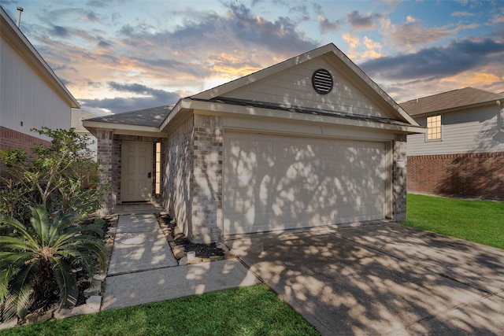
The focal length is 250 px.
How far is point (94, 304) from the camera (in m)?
3.010
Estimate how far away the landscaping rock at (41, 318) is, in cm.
269.7
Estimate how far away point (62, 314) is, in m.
2.787
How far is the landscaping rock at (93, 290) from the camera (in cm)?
325.8
